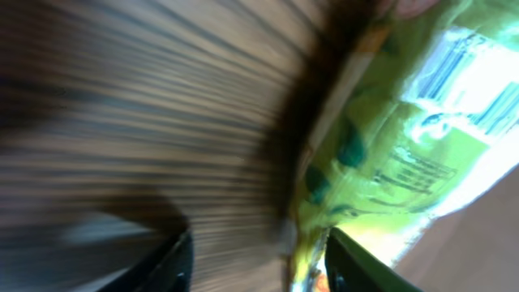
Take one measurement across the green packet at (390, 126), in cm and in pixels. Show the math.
True span ≈ 5.3 cm
Edges: (340, 78), (455, 188)
Span in the image = √((455 − 340)² + (188 − 78)²) = 159 px
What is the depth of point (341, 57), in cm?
11.0
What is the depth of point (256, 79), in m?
0.087
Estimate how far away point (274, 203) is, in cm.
12.4
